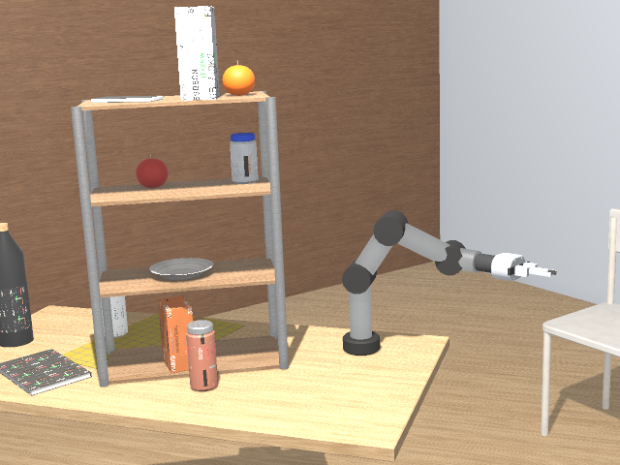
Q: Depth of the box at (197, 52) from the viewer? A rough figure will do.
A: The depth of the box at (197, 52) is 6 ft.
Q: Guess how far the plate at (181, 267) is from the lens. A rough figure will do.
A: The distance between the lens and the plate at (181, 267) is 7 ft.
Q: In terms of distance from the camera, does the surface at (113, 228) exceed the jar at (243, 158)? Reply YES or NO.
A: YES
